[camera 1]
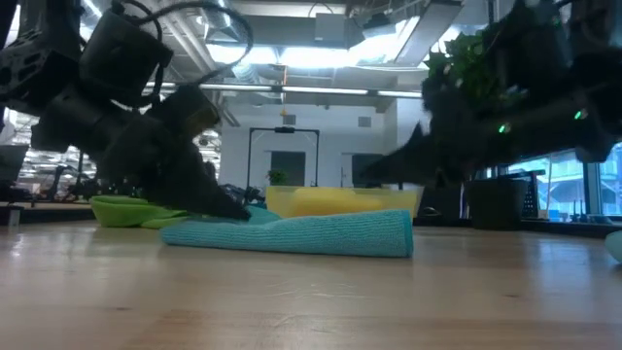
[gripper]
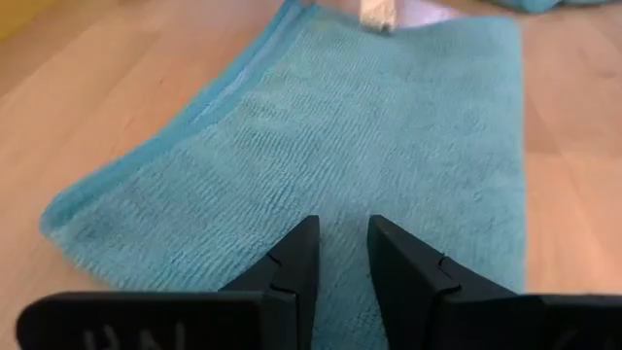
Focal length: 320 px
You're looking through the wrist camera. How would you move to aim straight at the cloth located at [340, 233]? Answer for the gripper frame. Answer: Left by 0.0 inches, then down by 0.1 inches.
